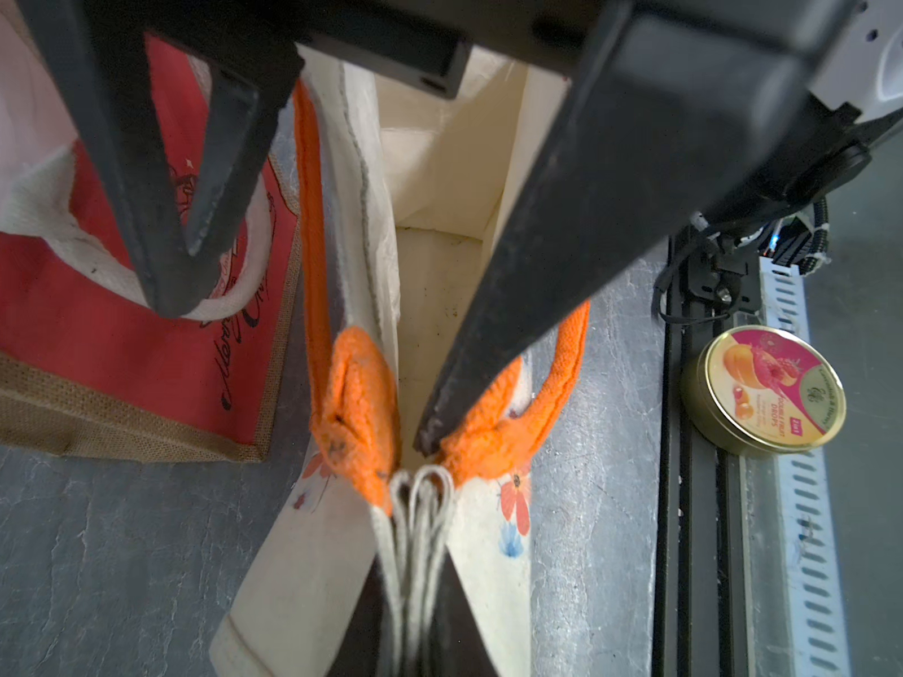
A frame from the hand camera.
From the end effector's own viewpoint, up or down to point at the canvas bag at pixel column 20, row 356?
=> Up
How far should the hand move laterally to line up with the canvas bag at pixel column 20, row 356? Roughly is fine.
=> 146 mm to the left
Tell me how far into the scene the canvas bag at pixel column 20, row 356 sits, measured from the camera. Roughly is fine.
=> Around 140 mm
